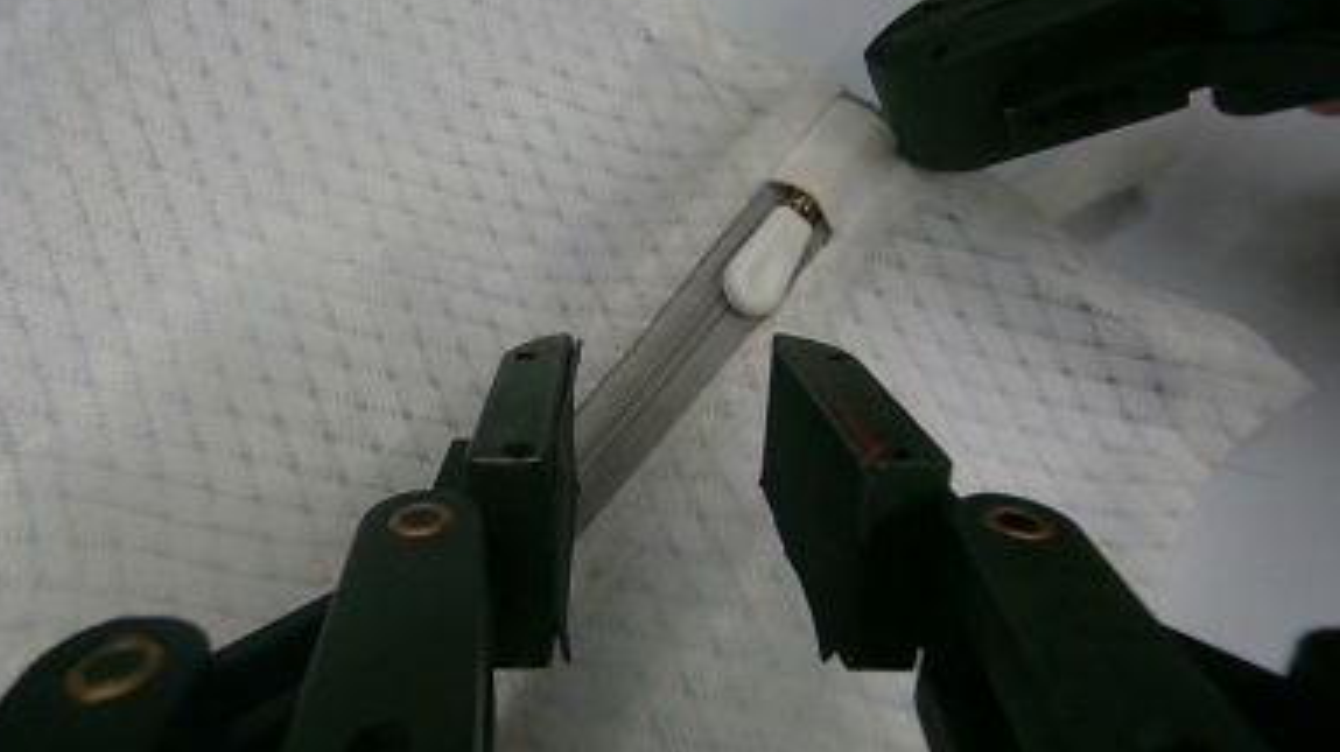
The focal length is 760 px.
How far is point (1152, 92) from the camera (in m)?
0.106
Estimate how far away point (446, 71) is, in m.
0.149
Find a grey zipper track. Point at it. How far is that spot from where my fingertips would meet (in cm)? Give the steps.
Where the fingertips would meet: at (663, 414), depth ≈ 11.4 cm
Grey zipper track: at (642, 396), depth ≈ 12.7 cm
Forward = object depth - fingertip depth = 12.7 - 11.4 = 1.3 cm
Right of the fingertips ≈ -0.2 cm
Down from the fingertips ≈ -0.2 cm
Total distance = √(forward² + right² + down²) = √(1.3² + (-0.2)² + (-0.2)²) = 1.3 cm
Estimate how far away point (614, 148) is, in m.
0.147
